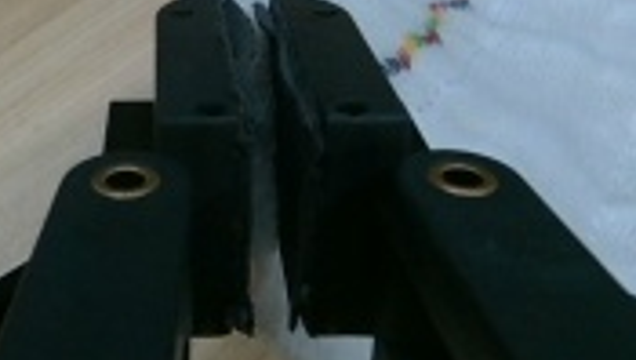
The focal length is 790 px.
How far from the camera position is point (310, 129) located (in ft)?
0.276

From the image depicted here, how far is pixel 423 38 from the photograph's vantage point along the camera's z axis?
22.8cm

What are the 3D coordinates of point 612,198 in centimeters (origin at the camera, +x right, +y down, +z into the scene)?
(7.2, 0.4, 21.3)

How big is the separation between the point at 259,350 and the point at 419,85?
3.34 inches

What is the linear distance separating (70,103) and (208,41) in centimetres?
11.3

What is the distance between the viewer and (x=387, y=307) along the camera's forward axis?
8.6cm

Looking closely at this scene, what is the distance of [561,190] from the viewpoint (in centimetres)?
21.0

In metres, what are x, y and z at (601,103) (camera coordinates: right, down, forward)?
(0.076, -0.022, 0.228)

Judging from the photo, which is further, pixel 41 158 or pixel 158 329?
pixel 41 158

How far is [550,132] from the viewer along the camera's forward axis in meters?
0.219

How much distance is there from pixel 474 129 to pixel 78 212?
15.9 cm

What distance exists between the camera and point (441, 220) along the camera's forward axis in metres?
0.072

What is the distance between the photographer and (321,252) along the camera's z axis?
8.5cm

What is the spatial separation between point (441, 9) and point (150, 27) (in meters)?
0.086

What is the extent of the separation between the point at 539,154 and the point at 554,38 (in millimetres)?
44

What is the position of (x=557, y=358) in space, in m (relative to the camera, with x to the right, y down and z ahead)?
(0.016, 0.012, 0.057)

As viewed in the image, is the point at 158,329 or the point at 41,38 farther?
the point at 41,38

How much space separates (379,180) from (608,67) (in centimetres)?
17.3

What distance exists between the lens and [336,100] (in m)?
0.086

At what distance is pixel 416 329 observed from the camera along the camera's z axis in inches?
3.17
